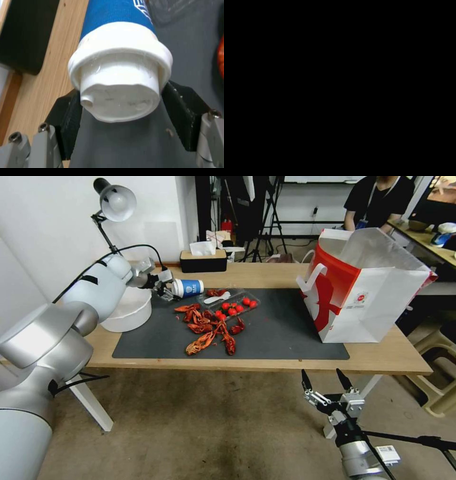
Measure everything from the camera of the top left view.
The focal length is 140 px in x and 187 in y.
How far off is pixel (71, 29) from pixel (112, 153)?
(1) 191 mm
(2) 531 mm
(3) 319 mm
1
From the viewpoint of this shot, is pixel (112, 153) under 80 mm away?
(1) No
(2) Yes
1
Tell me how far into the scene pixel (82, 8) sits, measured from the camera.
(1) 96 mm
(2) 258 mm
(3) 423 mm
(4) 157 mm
2
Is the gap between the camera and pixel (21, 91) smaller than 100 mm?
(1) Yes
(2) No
2
